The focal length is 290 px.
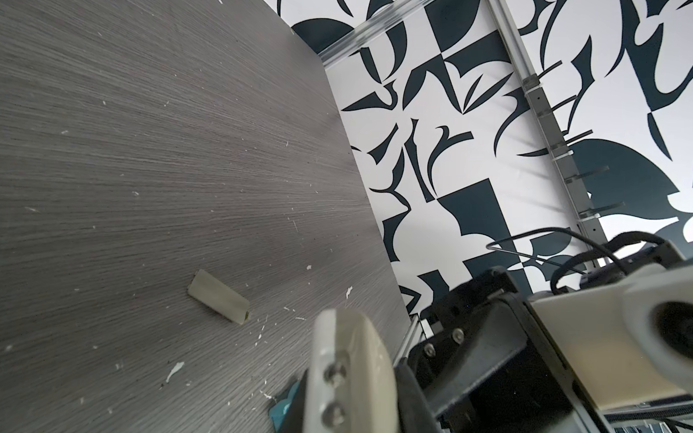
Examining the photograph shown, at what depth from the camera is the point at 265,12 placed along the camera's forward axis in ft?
1.886

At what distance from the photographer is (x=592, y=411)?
13.4 cm

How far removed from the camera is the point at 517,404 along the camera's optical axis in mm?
140

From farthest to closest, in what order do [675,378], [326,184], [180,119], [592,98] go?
[592,98] > [326,184] > [180,119] > [675,378]

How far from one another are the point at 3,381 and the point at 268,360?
0.180 meters

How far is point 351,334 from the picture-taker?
72 millimetres

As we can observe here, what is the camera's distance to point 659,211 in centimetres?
59.0

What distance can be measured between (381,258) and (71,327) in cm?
57.8

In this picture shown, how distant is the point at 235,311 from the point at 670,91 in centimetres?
88.3

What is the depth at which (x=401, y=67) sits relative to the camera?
78.8 centimetres

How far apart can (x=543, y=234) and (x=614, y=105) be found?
0.960 feet

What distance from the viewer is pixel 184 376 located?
0.712 ft

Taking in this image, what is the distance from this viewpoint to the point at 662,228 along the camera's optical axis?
1.931 ft

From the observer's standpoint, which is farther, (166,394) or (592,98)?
(592,98)

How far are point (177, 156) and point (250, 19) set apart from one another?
35.1cm

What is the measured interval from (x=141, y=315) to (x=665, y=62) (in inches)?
37.37

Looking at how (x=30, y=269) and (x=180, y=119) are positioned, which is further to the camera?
(x=180, y=119)

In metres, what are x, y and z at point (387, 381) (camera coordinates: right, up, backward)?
(0.010, -0.036, -0.068)

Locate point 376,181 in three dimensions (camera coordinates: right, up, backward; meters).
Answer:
(0.087, 0.092, -0.820)

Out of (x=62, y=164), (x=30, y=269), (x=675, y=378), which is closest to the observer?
(x=675, y=378)

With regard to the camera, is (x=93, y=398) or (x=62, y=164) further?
(x=62, y=164)

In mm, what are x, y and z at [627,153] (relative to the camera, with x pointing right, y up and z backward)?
(598, 125, -609)

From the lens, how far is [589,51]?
631 mm
